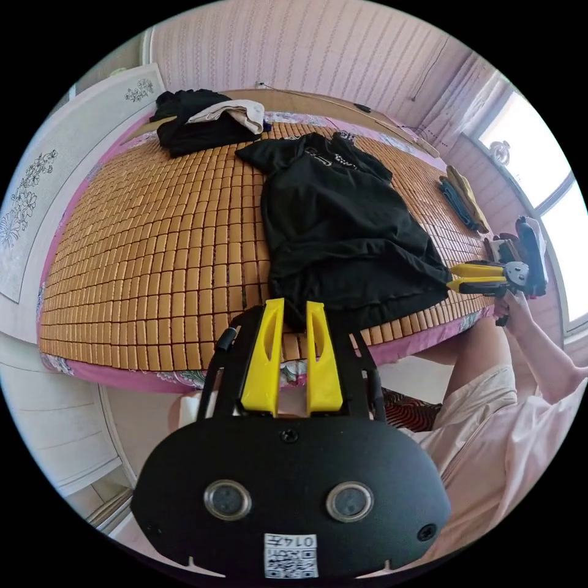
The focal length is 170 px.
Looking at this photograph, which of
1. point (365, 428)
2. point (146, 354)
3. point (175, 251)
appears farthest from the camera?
point (175, 251)

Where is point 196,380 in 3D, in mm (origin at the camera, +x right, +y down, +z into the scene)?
(-161, 129, 233)

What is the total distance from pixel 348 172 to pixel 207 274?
413 millimetres

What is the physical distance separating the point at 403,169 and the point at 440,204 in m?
0.21

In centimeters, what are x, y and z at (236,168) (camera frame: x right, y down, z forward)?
(-15.5, -33.7, 35.0)

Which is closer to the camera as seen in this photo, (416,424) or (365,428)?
(365,428)

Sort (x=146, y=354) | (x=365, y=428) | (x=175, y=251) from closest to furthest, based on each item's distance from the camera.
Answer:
1. (x=365, y=428)
2. (x=146, y=354)
3. (x=175, y=251)

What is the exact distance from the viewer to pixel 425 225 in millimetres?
411

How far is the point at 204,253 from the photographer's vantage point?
275 mm

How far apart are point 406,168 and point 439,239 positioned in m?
0.41

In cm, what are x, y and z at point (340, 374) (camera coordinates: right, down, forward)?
(2.0, 3.4, 7.2)

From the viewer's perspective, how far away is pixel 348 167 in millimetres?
401

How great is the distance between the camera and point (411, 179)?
50.1 cm

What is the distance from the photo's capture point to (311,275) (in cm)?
27.6

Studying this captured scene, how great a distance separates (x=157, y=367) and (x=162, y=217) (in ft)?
0.99

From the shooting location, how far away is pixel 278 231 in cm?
30.4

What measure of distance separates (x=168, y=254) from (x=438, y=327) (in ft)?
1.95

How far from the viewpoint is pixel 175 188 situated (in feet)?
1.02

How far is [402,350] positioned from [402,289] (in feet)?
0.41

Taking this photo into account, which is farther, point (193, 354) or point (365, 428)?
point (193, 354)

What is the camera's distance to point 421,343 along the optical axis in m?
0.32

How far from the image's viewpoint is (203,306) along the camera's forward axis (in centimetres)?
25.1

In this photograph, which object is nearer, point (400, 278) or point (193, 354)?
point (193, 354)
